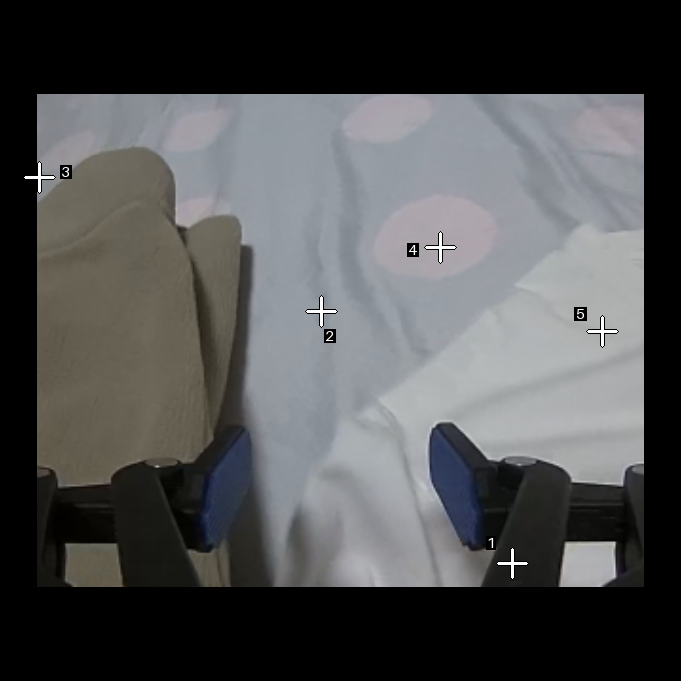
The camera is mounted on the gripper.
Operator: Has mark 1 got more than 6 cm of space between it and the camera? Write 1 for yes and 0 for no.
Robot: 1
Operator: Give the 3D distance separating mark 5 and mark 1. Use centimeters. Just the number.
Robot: 22.3
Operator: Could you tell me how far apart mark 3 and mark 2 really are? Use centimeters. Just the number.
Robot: 40.3
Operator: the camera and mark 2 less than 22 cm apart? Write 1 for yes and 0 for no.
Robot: 0
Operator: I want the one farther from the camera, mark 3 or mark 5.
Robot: mark 3
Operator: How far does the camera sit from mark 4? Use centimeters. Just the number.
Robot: 32.9
